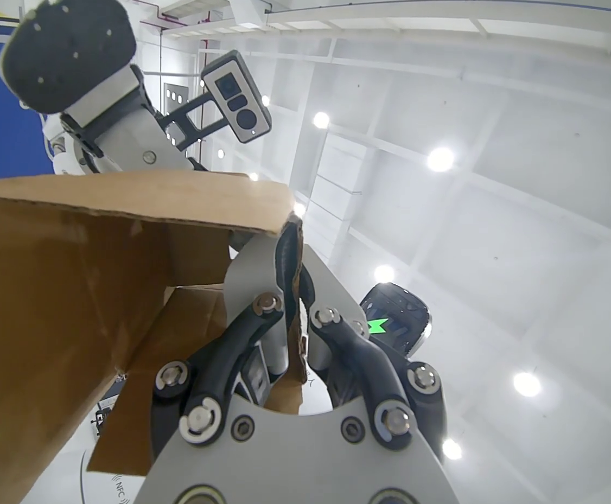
- Of the two, the spot at pixel column 543, row 56 and the spot at pixel column 387, row 259, which is closest to the camera?
- Between the spot at pixel column 543, row 56 and the spot at pixel column 387, row 259, the one more in the foreground is the spot at pixel column 543, row 56.
- For this image, determine the depth of the spot at pixel column 428, row 254. Give it in meters. Roughly is fine.
- The camera is separated from the spot at pixel column 428, row 254 by 7.7 meters.
- Please compute the straight-line distance between the spot at pixel column 462, row 125 and the spot at pixel column 543, row 56. Give it in meters. Roughly is fine.
- The spot at pixel column 462, row 125 and the spot at pixel column 543, row 56 sit about 2.2 meters from each other.
- For this image, determine the depth of the spot at pixel column 462, row 125. Give it in meters. Roughly is fine.
- The z-distance from the camera to the spot at pixel column 462, row 125 is 6.5 meters.
- Distance of the spot at pixel column 243, row 12 relative to the spot at pixel column 428, row 254, in meters? Roughly is fine.
- The segment joining the spot at pixel column 428, row 254 and the spot at pixel column 243, row 12 has a length of 9.0 meters.
